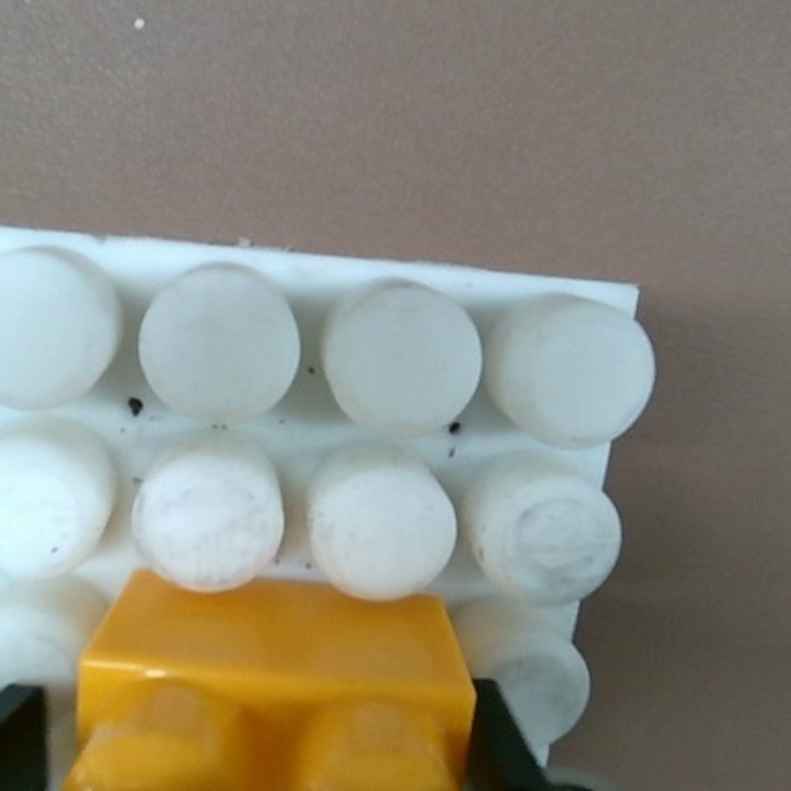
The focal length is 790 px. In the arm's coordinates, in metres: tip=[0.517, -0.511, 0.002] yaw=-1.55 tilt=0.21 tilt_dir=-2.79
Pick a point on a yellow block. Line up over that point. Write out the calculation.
Yellow block: at (273, 733)
Going straight down, the gripper lands at: (249, 701)
Offset right in the image: about 0.004 m
Offset up in the image: about 0.020 m (measured parallel to the ground, though from here the point appears below the landing spot)
Image right, in the arm's axes = (cos(yaw), sin(yaw)) = (cos(-1.55), sin(-1.55)) = (0.021, -1.000)
Image up, in the arm's axes = (-sin(yaw), cos(yaw)) = (1.000, 0.021)
Move = offset right * image right + offset up * image up = 0.004 * (0.021, -1.000) + 0.020 * (1.000, 0.021) = (0.020, -0.004) m
Target = tip + move = (0.517, -0.511) + (0.020, -0.004) = (0.537, -0.515) m
Length of the move = sqrt(0.020^2 + (-0.004)^2) = 0.02040 m
Lined up already (within 0.02 m)? 0.02040 >= 0.02, so no
